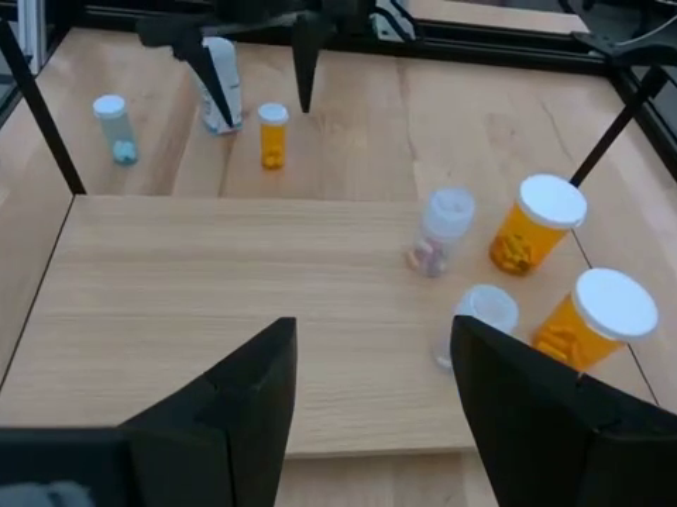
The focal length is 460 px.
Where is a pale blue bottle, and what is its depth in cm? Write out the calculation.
Position in the image: (109, 106)
Edges: (106, 95), (125, 165)
Apparent size = √((125 - 106)² + (165 - 95)²) = 73 px
Actual size ≈ 6.7 cm
Distance from the camera = focal length · actual size / apparent size = 460 · 6.7 / 73 = 42.2 cm
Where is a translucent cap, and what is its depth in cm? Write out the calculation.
Position in the image: (447, 216)
Edges: (439, 237), (458, 189)
Apparent size = √((458 - 439)² + (237 - 189)²) = 52 px
Actual size ≈ 3.6 cm
Distance from the camera = focal length · actual size / apparent size = 460 · 3.6 / 52 = 31.8 cm
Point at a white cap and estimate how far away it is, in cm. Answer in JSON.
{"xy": [614, 303], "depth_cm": 25.5}
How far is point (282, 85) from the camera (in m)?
0.546
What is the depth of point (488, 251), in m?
0.358
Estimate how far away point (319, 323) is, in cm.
30.5
